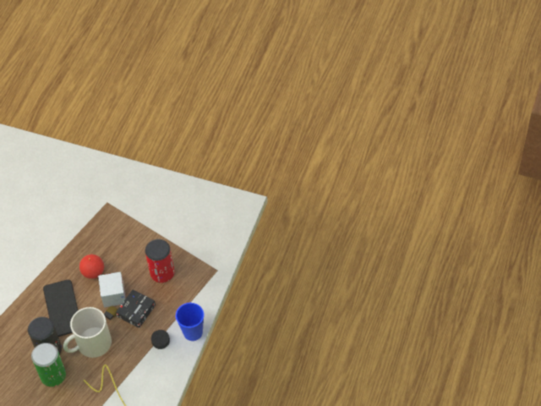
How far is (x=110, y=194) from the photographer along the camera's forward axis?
349.5 centimetres

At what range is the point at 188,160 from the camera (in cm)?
437.0

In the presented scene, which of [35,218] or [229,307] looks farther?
[229,307]

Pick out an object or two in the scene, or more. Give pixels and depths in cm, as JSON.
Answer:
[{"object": "cup", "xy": [190, 320], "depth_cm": 323.8}, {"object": "can", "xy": [160, 260], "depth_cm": 323.1}]

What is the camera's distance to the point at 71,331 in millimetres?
3246

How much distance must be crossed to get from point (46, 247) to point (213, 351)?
77.5 cm

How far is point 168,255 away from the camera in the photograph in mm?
3238

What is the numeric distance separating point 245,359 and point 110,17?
155.3cm

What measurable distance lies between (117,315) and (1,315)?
309 mm

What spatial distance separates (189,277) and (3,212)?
569 millimetres

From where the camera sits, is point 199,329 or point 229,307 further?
point 229,307

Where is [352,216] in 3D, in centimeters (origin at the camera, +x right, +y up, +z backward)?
(27.5, -4.4, -421.4)

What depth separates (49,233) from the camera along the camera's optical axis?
3.43 meters

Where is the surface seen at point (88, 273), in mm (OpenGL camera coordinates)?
(-481, -186, -3301)

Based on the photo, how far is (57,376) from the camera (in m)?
3.13

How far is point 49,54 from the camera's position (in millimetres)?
4667

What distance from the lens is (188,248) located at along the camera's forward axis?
338.5 centimetres

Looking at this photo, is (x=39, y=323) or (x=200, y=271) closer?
(x=39, y=323)
